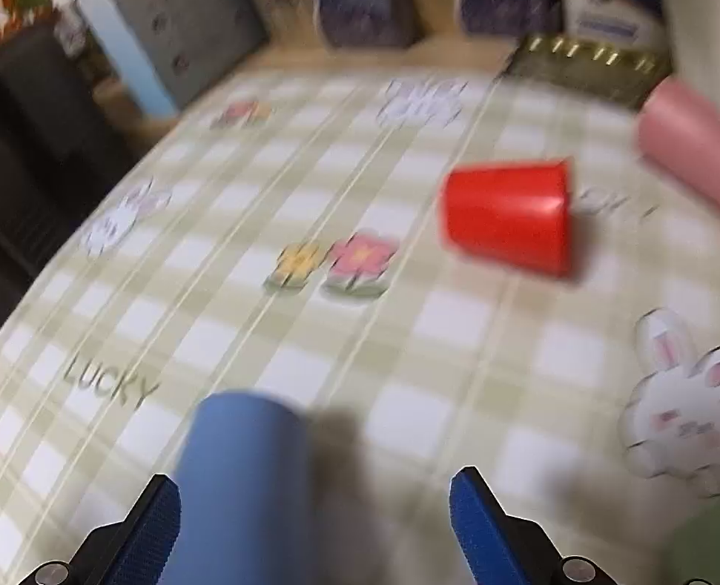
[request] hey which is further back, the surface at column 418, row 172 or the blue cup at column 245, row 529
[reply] surface at column 418, row 172
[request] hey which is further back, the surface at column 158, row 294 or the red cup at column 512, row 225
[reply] surface at column 158, row 294
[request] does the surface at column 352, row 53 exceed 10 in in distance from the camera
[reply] Yep
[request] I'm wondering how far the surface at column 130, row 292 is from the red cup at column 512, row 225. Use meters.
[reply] 0.265
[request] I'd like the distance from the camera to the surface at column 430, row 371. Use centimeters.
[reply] 22.3
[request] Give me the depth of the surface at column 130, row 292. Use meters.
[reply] 0.312
